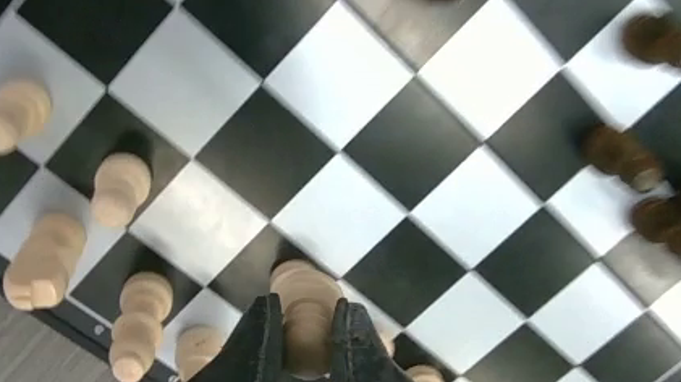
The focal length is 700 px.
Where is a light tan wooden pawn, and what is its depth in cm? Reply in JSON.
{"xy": [41, 267], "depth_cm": 18.9}
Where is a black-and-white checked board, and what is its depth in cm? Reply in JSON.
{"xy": [356, 120], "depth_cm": 21.2}
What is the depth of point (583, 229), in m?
0.236
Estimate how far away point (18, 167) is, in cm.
20.9
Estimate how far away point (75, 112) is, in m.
0.203
